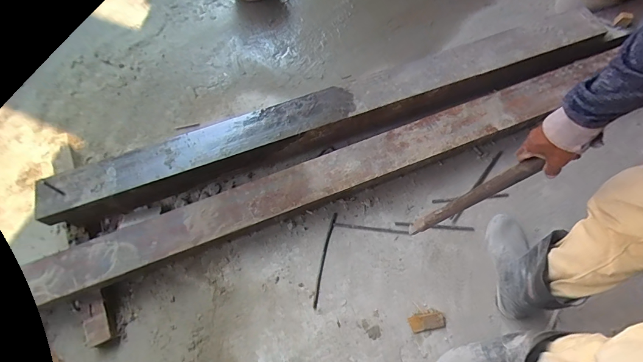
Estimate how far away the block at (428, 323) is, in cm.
88.9
